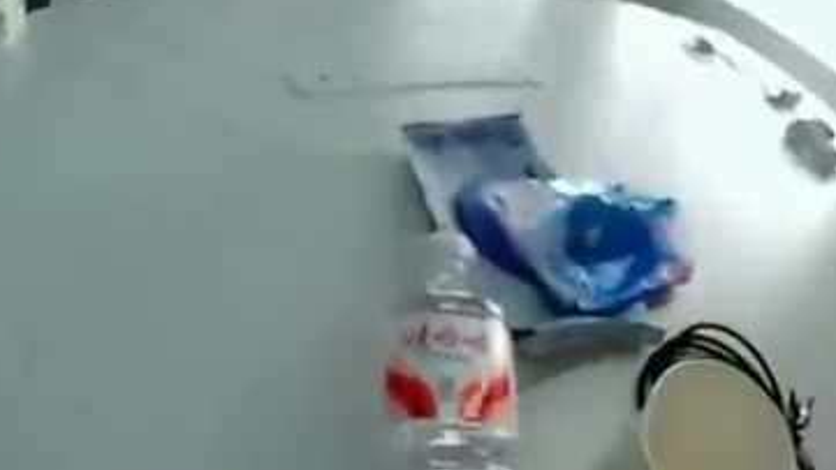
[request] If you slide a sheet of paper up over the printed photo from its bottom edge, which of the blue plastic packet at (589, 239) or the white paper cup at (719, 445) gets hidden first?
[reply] the white paper cup
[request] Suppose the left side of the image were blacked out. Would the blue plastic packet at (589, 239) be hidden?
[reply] no
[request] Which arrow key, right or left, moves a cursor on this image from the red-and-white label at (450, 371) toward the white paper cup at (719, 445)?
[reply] right
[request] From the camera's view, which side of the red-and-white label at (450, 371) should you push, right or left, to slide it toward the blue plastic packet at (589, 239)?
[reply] left
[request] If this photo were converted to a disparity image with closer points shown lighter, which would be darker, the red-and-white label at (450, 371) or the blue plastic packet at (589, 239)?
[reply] the blue plastic packet
